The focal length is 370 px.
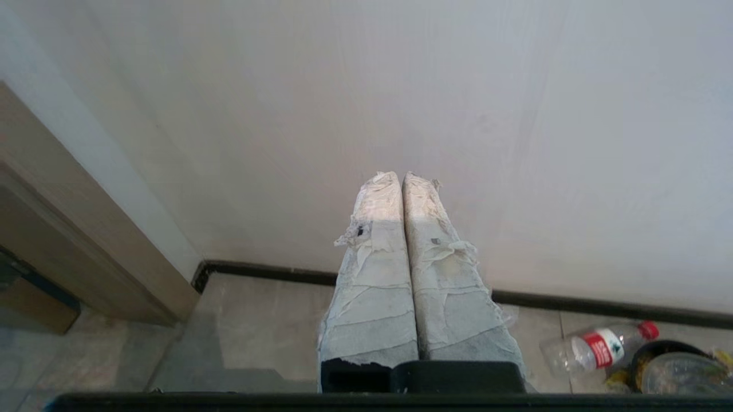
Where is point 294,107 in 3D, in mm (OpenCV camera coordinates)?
(-99, -133, 497)

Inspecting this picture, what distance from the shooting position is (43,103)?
1.647 ft

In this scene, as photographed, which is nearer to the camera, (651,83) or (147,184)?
(651,83)

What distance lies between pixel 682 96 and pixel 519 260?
0.365 m

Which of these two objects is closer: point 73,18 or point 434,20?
point 434,20

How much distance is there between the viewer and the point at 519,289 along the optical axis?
77.6cm

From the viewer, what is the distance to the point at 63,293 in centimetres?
82.5

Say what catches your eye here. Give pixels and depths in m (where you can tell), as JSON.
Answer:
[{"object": "dark bowl", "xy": [640, 356], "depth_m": 0.663}, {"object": "clear plastic bottle", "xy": [596, 347]}]

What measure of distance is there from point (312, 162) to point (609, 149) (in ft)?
1.333

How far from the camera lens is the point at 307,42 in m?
0.422

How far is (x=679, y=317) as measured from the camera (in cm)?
73.8

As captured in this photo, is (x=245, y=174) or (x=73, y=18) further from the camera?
(x=245, y=174)

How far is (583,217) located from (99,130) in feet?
2.551

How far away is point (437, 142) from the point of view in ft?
1.656

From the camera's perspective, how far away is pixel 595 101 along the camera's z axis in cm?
42.2

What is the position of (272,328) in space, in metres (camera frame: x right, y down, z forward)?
(-0.210, 0.266, 0.804)

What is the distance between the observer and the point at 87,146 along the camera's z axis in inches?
22.62

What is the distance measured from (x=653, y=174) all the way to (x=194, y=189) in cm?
72.2
